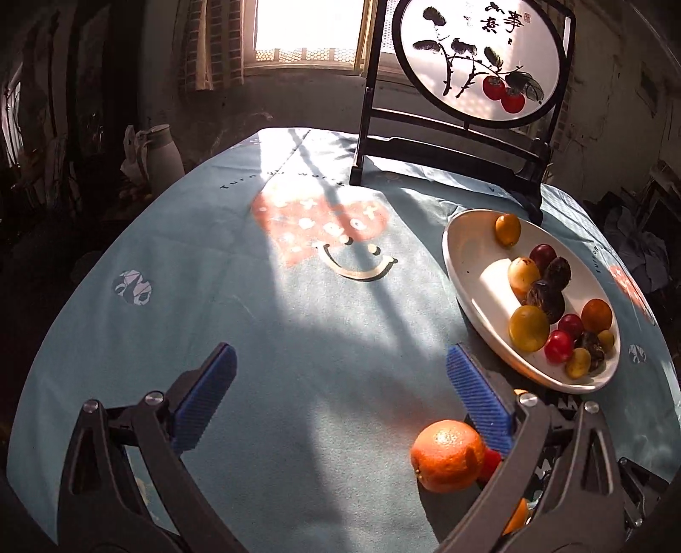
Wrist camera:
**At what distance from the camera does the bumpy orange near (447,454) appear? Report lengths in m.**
0.099 metres.

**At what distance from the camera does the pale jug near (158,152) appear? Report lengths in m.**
0.630 metres.

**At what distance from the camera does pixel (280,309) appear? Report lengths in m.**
0.198 metres.

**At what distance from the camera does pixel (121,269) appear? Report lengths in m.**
0.195 metres.

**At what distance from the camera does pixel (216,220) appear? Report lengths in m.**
0.260 metres.

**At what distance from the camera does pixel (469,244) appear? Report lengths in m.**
0.273 metres.

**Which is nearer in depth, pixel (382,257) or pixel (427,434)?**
Pixel (427,434).

